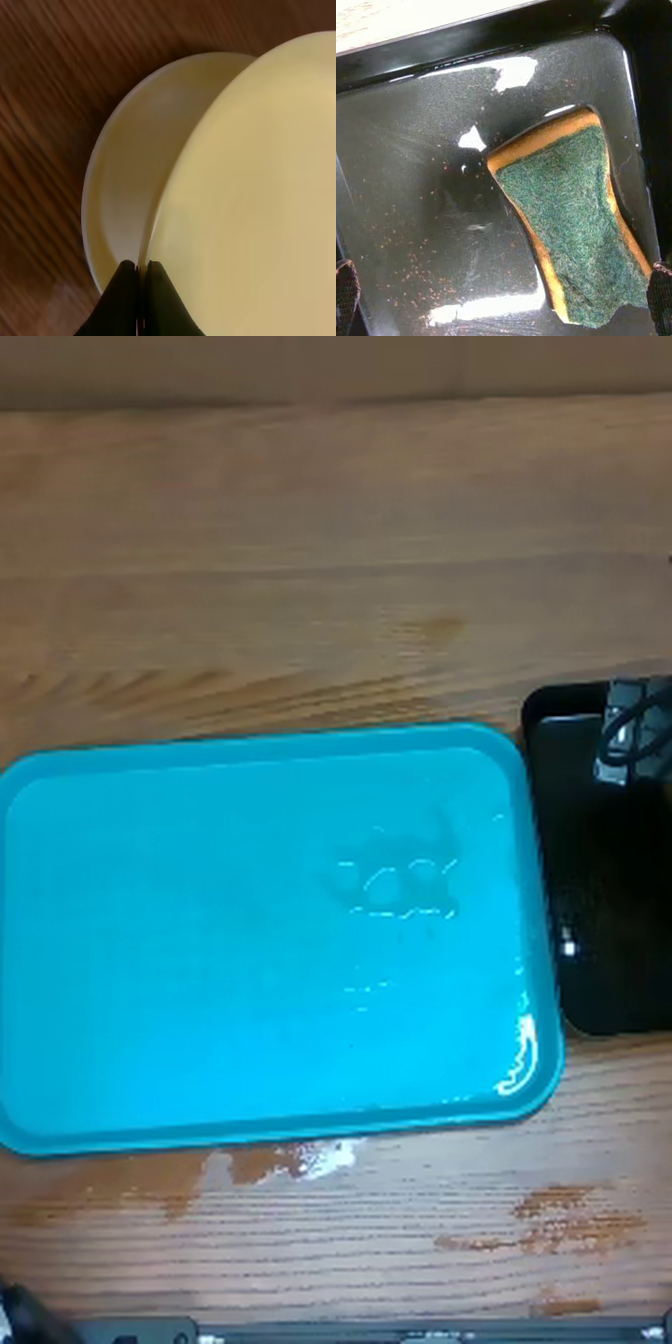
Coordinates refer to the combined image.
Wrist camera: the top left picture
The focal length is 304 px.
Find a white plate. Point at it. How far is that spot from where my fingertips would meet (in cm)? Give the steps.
Where the fingertips would meet: at (137, 276), depth ≈ 9.5 cm
White plate: at (124, 172), depth ≈ 17.3 cm
Ahead = object depth − fingertip depth = 17.3 − 9.5 = 7.8 cm
Right of the fingertips ≈ -0.8 cm
Down from the fingertips ≈ -3.1 cm
Straight-line distance = √(ahead² + right² + down²) = √(7.8² + (-0.8)² + (-3.1)²) = 8.4 cm
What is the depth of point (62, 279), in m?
0.174
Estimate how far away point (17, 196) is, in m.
0.165
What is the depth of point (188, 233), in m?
0.116
